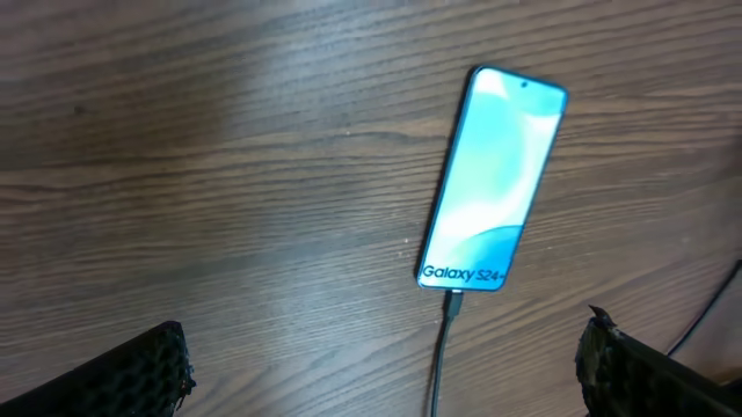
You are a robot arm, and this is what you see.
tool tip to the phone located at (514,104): 21 cm
